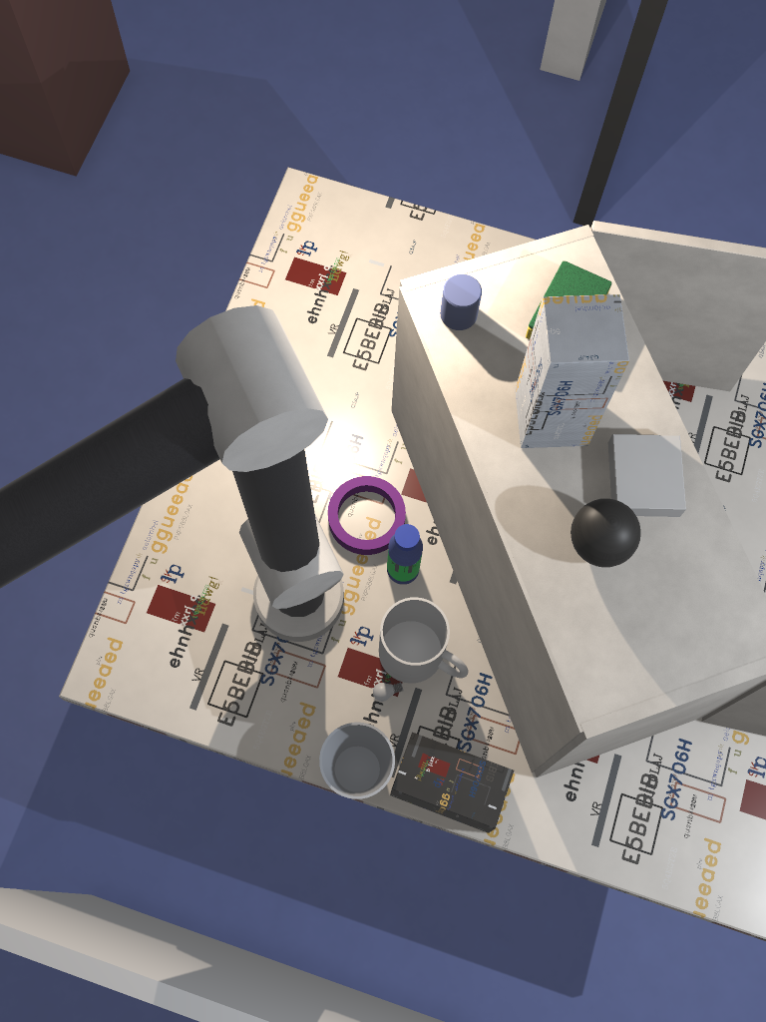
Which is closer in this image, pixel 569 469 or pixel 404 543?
pixel 569 469

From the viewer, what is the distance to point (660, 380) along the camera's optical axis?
1.205 m

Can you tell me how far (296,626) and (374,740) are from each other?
6.84 inches

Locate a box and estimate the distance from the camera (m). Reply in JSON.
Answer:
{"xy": [647, 473], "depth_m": 1.142}

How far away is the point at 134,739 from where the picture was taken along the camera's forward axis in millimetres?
2023

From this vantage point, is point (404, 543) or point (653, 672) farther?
point (404, 543)

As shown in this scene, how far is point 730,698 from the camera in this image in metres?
1.248

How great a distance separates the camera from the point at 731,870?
1.345 metres

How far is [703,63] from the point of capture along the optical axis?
2.567m

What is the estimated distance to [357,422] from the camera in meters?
1.534

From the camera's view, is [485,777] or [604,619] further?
[485,777]

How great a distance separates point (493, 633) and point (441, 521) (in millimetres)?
175

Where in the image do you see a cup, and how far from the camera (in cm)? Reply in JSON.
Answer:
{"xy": [357, 761], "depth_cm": 137.6}

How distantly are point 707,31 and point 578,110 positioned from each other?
38.8 cm

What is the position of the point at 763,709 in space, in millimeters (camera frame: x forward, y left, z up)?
(1275, -433, -225)

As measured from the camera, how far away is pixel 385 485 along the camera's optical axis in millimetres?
1478

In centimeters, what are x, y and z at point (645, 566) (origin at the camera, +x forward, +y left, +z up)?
(113.4, -26.6, -5.6)

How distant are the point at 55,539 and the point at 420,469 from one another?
67.8 cm

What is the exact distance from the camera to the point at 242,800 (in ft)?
6.528
